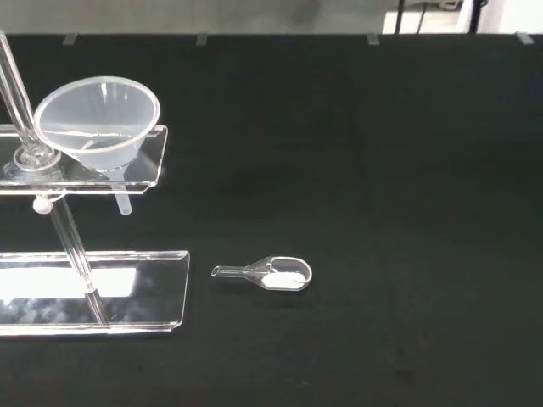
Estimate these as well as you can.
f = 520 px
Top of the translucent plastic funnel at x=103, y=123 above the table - 22.1 centimetres
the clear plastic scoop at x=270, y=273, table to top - 1.6 centimetres
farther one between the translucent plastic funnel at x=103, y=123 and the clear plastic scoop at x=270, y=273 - The clear plastic scoop
